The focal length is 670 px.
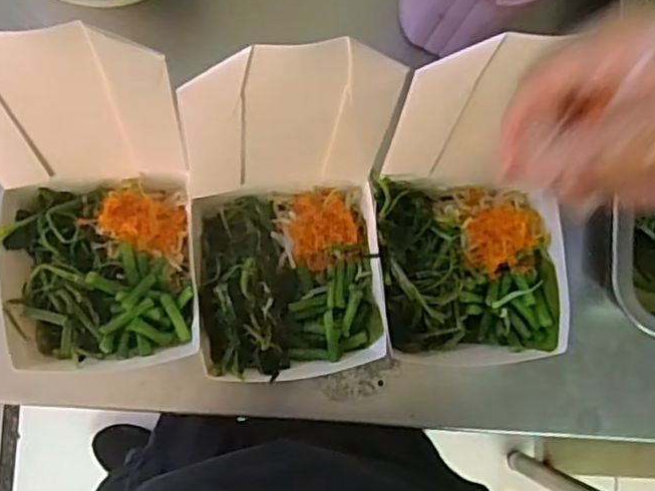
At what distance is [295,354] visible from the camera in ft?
1.530

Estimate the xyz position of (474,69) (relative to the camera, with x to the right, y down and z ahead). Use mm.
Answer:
(75, -90, 356)

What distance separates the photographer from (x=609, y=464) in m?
1.164

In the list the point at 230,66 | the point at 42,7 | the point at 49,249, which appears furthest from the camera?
the point at 42,7

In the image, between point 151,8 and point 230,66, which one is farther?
point 151,8

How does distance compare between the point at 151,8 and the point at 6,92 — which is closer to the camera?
the point at 6,92

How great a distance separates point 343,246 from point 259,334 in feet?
0.282

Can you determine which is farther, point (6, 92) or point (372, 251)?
point (372, 251)

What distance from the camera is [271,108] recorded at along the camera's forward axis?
367 mm

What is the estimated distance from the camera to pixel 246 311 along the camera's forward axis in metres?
0.445

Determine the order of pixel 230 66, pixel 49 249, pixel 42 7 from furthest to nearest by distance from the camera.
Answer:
1. pixel 42 7
2. pixel 49 249
3. pixel 230 66

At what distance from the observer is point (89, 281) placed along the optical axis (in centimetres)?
43.1

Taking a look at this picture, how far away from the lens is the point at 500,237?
474 mm

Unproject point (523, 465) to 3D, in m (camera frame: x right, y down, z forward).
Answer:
(0.358, 0.408, 1.238)

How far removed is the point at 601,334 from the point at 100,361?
1.209 ft

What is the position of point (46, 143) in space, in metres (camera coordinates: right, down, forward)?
(-0.168, -0.061, 0.391)

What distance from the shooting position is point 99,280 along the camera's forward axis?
435 millimetres

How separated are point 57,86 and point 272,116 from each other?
0.114m

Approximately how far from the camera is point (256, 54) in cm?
32.1

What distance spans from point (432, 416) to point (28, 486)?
101.0 cm

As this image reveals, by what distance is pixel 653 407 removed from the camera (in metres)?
0.519

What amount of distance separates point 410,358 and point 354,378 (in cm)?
4.4

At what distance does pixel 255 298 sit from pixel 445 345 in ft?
0.462
